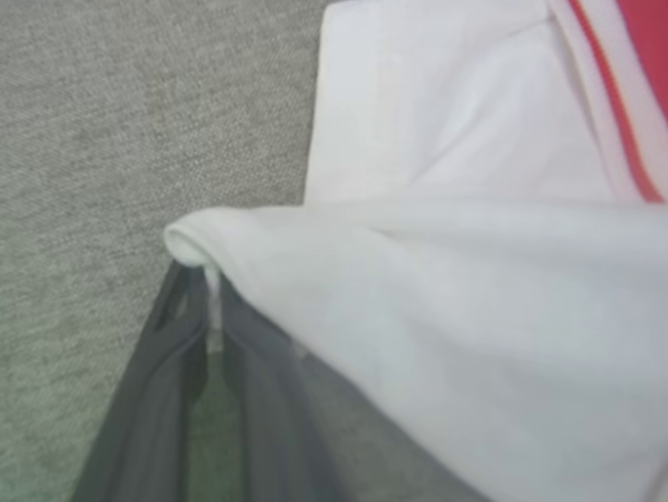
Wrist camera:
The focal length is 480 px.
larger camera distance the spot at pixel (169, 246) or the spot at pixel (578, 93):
spot at pixel (578, 93)
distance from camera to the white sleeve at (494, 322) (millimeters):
100
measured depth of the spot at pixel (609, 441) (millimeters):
102
